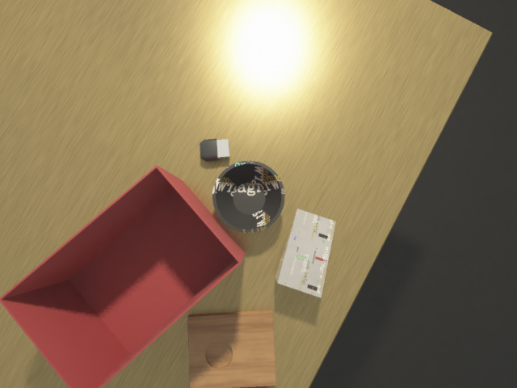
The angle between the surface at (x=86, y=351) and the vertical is 0 deg.
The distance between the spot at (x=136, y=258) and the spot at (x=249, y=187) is 16.9 centimeters.
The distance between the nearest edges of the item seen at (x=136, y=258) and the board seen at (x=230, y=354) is 1.1 centimeters.
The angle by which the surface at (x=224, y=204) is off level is 60 deg.
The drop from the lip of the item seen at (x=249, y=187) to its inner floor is 3.3 centimeters.
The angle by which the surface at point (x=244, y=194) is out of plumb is 90 deg.
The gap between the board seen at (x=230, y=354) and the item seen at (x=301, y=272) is 4.0 centimeters.
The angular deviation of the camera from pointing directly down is 5 deg.
